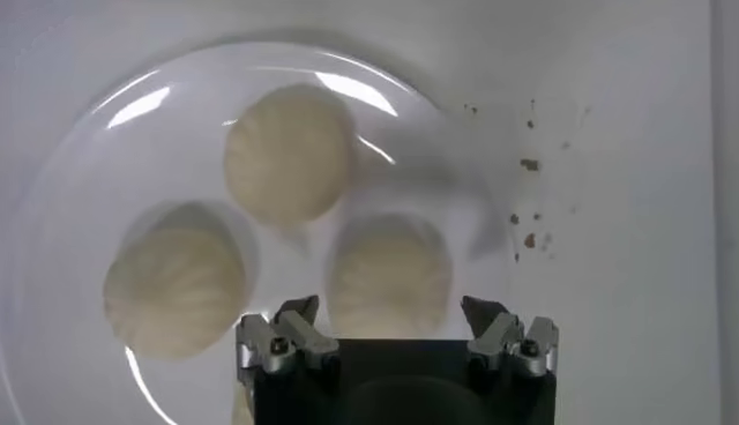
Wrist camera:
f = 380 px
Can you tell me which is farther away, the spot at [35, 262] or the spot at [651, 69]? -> The spot at [651, 69]
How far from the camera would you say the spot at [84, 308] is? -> About 23.9 centimetres
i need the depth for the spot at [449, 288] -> About 26.4 centimetres
